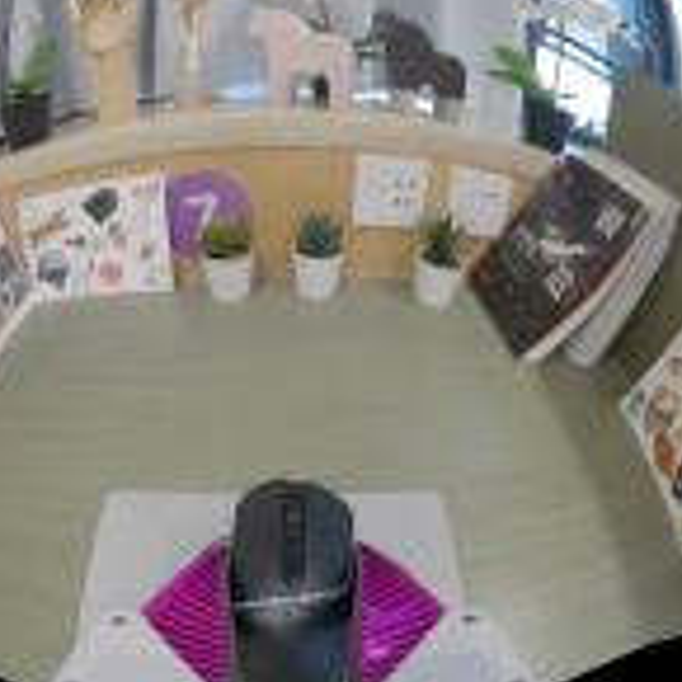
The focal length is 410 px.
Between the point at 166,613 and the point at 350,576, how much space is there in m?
0.060

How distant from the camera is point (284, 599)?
0.336 ft

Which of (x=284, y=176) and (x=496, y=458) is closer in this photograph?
(x=496, y=458)

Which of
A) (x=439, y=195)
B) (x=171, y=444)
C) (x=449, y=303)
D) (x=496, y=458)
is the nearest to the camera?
(x=171, y=444)

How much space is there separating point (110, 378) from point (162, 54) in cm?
60.0

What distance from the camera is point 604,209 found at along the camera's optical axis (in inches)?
14.49

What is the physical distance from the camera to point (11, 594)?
0.176 metres

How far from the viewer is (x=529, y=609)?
0.223 metres

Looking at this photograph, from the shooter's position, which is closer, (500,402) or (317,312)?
(500,402)

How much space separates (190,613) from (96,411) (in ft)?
0.969

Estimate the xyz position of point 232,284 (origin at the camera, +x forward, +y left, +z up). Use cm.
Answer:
(45.1, 12.0, 6.6)

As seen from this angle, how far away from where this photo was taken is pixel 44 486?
0.253 meters

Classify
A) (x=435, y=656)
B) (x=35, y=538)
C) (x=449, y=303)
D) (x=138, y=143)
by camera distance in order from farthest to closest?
(x=449, y=303) → (x=138, y=143) → (x=35, y=538) → (x=435, y=656)

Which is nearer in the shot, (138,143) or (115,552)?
(115,552)

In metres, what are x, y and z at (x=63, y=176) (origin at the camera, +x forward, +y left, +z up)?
(0.380, 0.319, 0.211)

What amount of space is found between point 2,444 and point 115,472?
0.440 feet

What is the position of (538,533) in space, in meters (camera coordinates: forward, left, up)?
(0.272, -0.162, -0.145)

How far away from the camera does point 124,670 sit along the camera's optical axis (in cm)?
5.8

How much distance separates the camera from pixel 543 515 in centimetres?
28.6

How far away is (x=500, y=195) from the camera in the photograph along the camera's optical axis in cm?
48.0

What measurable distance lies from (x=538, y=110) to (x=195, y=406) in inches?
22.40

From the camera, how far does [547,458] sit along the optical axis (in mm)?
333

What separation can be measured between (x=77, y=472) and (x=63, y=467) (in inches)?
0.62
